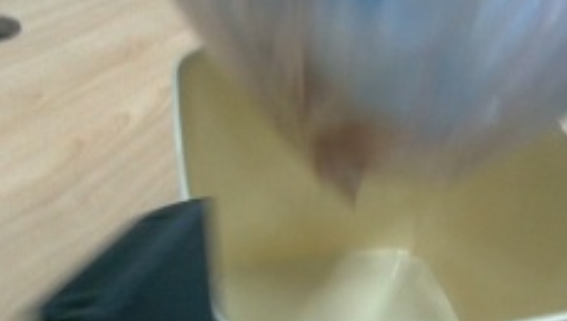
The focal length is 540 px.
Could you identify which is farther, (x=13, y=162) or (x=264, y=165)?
(x=13, y=162)

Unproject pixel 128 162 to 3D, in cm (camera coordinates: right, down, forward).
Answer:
(-10.3, 0.3, 39.1)

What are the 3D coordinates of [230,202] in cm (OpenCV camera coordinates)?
(-2.7, 2.3, 29.1)

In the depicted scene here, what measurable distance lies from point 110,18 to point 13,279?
12.02 inches

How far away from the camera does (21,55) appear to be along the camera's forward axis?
1.585 ft

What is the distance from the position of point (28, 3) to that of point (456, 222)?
450 millimetres

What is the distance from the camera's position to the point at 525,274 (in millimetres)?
244

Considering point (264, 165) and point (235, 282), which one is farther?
point (235, 282)

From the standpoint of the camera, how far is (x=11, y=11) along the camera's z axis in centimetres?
54.0

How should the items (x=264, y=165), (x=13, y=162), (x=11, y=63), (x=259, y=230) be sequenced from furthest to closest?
(x=11, y=63) → (x=13, y=162) → (x=259, y=230) → (x=264, y=165)

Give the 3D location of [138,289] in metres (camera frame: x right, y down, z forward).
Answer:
(-0.018, 0.017, 0.071)

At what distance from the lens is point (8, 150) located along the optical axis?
39.2 cm

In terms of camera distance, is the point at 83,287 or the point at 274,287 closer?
the point at 83,287

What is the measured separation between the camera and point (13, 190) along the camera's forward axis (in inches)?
14.32

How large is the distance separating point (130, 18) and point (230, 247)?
31.8 centimetres

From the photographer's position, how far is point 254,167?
28.5 cm

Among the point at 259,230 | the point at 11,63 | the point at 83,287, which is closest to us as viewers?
the point at 83,287

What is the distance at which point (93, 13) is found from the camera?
551 millimetres

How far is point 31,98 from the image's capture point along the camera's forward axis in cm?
43.9

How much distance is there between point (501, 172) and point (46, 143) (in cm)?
30.4

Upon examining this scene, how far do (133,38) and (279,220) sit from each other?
286mm

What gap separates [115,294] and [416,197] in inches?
10.50

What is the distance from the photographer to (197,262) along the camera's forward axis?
3.48 inches
